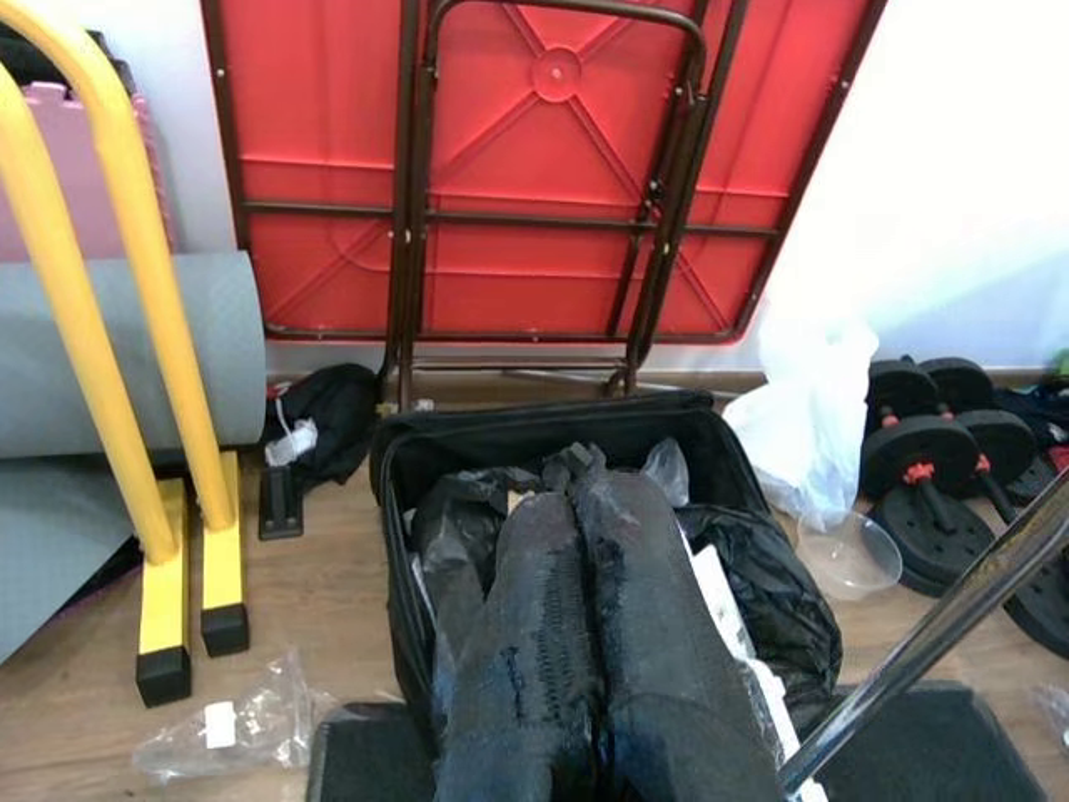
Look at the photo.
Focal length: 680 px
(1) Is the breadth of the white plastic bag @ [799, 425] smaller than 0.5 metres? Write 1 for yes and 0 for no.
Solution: 1
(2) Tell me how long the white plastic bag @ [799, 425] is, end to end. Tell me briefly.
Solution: In real life, the white plastic bag @ [799, 425] is about 0.34 metres long.
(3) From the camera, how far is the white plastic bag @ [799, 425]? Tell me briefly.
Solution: From the viewpoint of this photo, the white plastic bag @ [799, 425] is 1.20 metres away.
